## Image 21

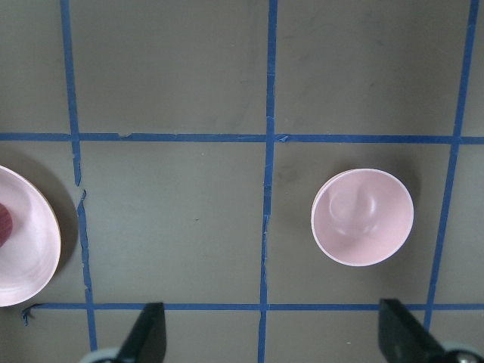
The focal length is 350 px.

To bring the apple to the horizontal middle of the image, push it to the right.
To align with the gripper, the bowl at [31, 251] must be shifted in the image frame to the right.
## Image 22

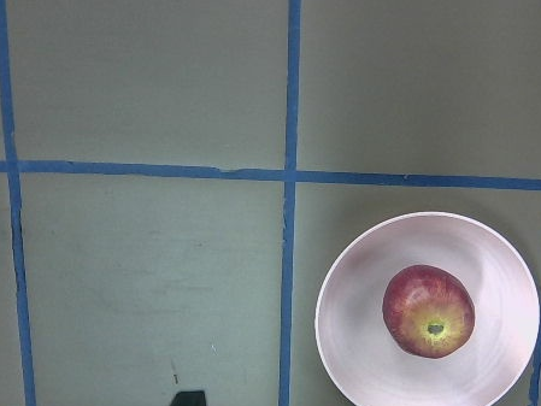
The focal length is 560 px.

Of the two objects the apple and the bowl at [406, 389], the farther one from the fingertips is the bowl.
